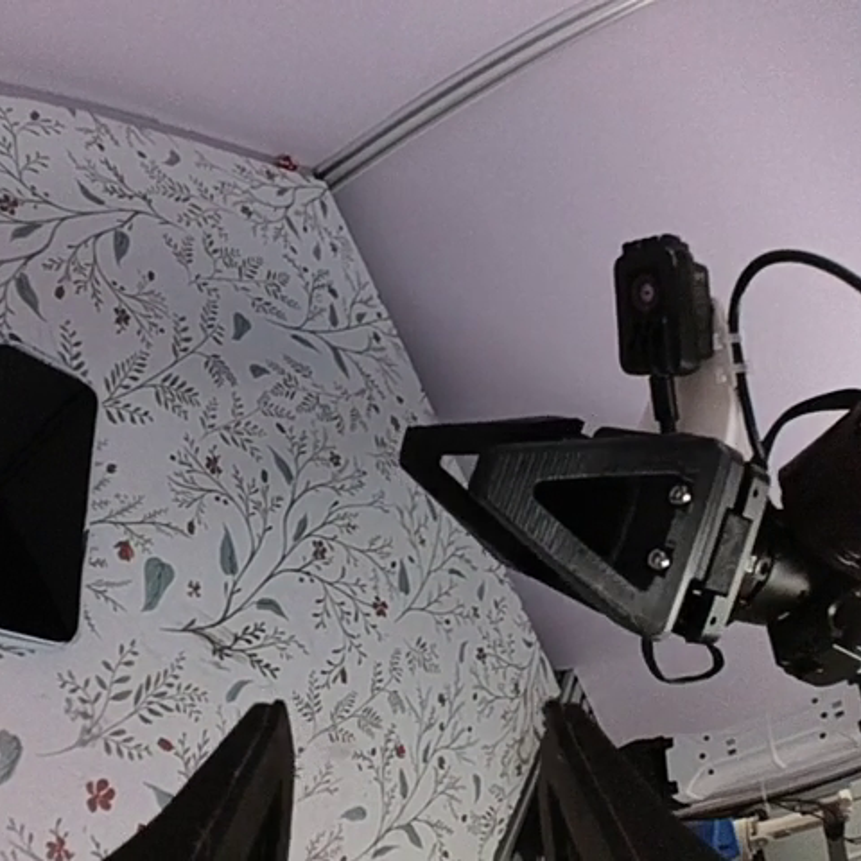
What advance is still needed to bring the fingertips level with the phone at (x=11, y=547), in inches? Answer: About 4.6 inches, forward only.
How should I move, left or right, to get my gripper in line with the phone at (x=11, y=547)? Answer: Left, as far as I can tell.
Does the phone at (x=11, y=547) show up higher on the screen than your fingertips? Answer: Yes.
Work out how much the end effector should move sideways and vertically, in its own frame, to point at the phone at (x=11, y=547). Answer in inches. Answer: Shift 7.0 inches left and 2.4 inches down.
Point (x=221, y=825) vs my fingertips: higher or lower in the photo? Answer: Point (x=221, y=825) is lower in the photo.
